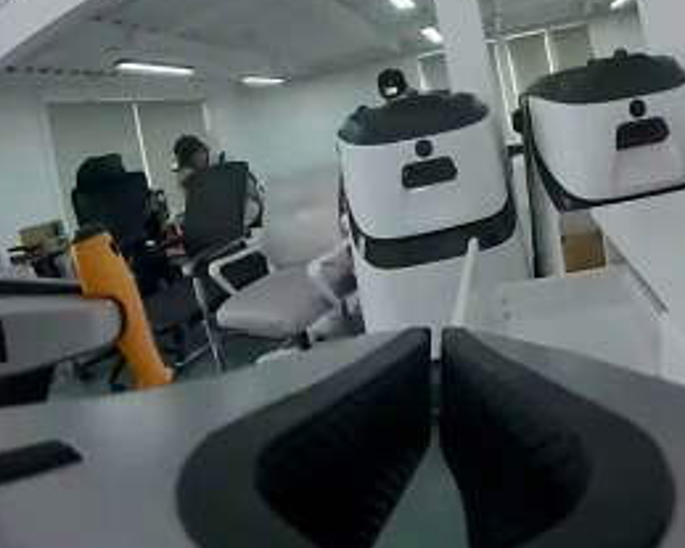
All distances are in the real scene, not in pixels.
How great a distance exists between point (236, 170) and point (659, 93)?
6.033ft

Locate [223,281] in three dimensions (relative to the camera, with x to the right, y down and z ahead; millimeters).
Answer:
(-510, 45, 1799)

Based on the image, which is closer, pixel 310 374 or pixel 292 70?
pixel 310 374

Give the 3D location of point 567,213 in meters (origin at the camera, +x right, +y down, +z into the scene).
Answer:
(0.570, -0.130, 0.915)

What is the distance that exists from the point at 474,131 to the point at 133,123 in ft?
20.629

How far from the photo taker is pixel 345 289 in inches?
62.33

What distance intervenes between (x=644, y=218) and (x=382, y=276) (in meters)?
0.801

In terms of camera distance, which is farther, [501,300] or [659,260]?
[501,300]

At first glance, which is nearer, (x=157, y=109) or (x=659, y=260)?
(x=659, y=260)

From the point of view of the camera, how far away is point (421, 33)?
4.644 meters

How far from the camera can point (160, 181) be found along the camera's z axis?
19.458 feet

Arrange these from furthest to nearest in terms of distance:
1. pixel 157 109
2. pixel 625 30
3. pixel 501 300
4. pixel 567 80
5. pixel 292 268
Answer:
1. pixel 157 109
2. pixel 625 30
3. pixel 292 268
4. pixel 567 80
5. pixel 501 300

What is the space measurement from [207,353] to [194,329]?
0.292m

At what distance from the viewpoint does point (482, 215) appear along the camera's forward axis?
45.47 inches

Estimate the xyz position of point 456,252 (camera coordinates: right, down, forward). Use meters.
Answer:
(0.338, -0.054, 1.188)

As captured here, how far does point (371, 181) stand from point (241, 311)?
76.3 cm

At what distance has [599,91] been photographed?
2.863 feet

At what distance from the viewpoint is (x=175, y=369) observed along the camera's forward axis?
2155 millimetres

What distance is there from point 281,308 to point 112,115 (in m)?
5.634

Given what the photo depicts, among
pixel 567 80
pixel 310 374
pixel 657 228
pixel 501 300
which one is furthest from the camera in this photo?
pixel 567 80

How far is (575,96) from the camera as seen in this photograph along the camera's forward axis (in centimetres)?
91.8

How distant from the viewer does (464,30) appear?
1.551 meters

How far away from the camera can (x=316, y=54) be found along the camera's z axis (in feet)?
15.657
